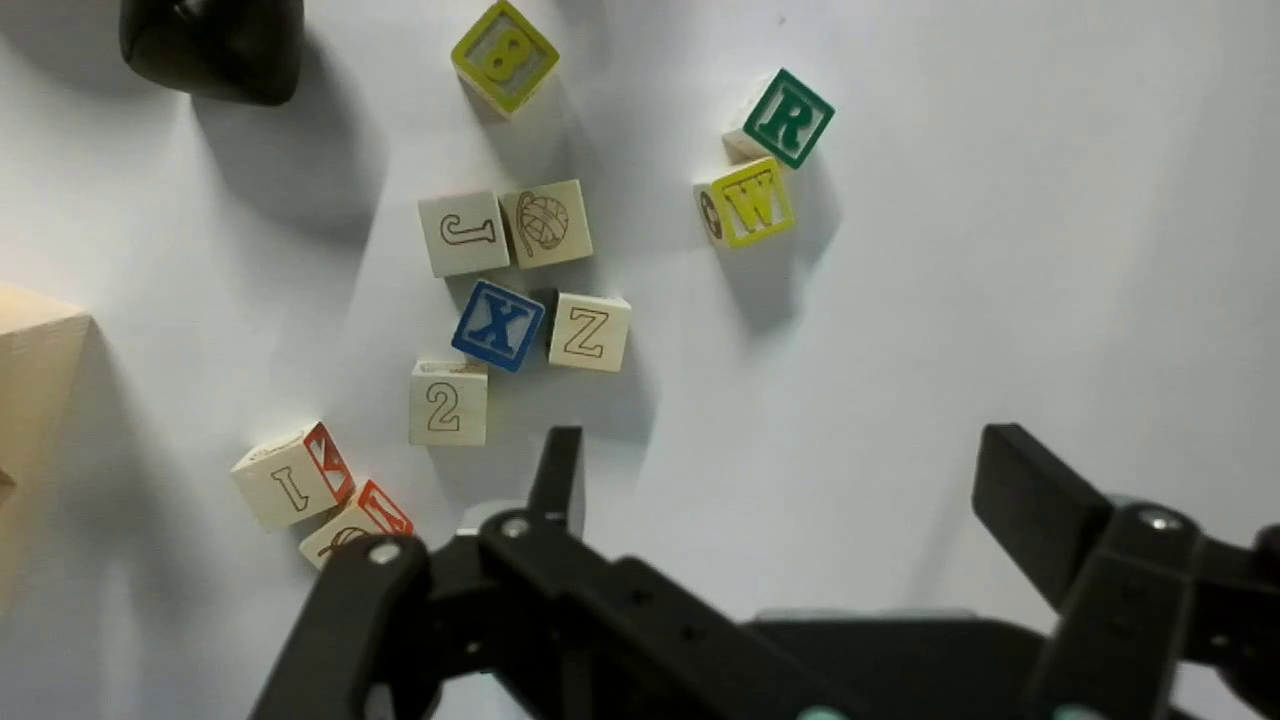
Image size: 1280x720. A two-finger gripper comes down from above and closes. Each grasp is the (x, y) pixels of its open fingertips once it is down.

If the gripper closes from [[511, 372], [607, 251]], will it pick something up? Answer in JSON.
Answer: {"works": false, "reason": "blocked"}

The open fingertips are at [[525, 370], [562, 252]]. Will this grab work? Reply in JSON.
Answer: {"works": false, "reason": "blocked"}

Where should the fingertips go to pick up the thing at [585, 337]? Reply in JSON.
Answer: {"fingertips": [[567, 373], [599, 274]]}

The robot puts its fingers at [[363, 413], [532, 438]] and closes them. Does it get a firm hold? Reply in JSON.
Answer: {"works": true}

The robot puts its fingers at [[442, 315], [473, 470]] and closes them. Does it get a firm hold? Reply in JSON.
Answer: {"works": false, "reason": "blocked"}

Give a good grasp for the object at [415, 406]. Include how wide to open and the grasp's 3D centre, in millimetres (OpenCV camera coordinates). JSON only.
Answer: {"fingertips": [[388, 394], [512, 396]], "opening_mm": 52, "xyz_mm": [-83, 14, 316]}

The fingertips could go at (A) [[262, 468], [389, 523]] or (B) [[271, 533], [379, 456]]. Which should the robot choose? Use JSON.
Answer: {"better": "B", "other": "too_narrow"}

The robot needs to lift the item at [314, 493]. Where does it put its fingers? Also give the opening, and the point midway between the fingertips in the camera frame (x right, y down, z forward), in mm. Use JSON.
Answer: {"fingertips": [[240, 405], [381, 543]], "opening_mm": 83, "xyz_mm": [-141, 48, 313]}

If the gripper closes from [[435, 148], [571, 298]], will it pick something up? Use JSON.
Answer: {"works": false, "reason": "slips"}

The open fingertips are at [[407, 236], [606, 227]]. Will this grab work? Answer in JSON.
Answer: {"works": true}

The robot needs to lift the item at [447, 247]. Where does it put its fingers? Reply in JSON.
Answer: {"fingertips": [[417, 277], [609, 245]]}

